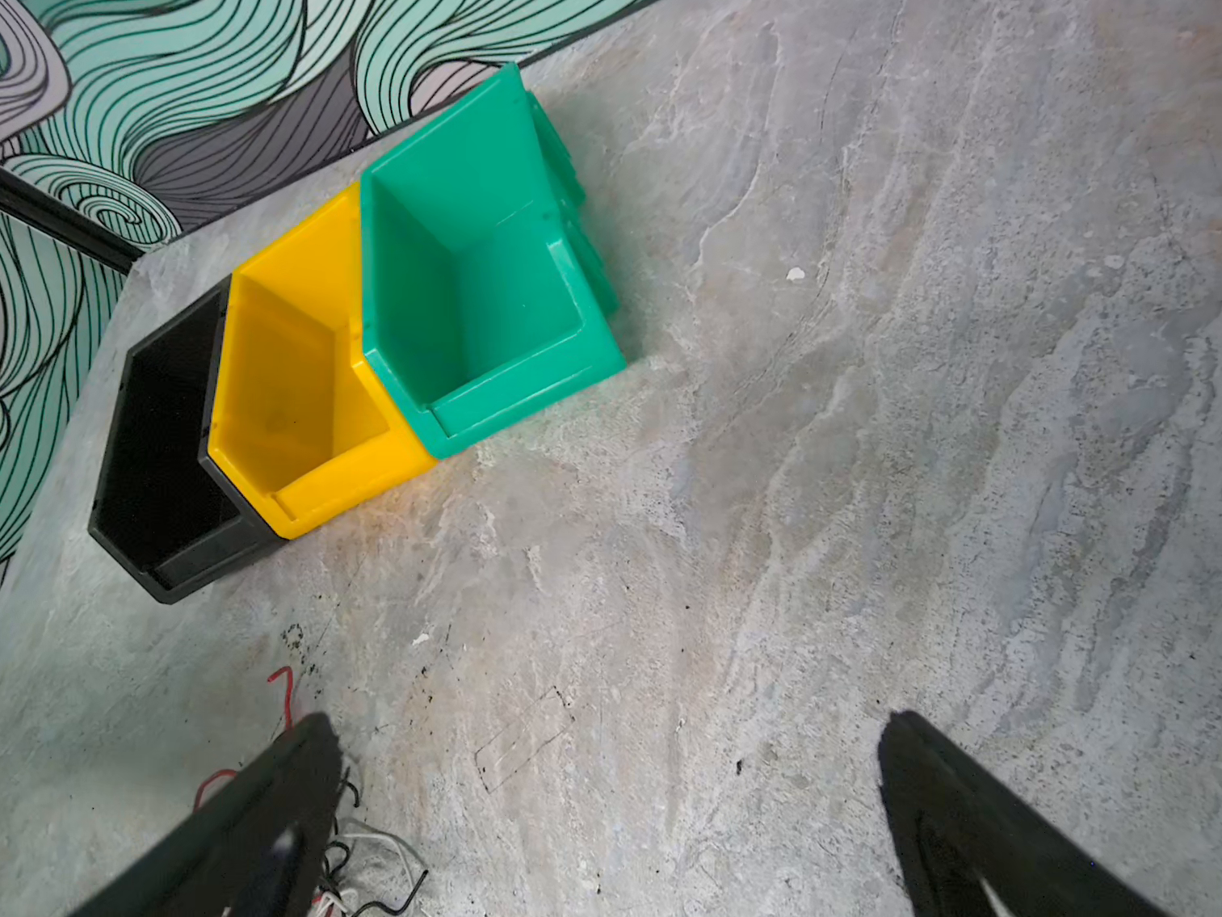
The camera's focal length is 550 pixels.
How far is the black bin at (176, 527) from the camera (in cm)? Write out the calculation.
True size ≈ 18.7 cm
Edge pixels: (144, 339), (198, 588)
Apparent size = √((198 - 144)² + (588 - 339)²) = 255 px
Depth = focal length · true size / apparent size = 550 · 18.7 / 255 = 40.3 cm
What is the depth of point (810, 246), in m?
0.279
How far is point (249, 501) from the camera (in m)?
0.326
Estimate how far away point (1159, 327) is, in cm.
20.4
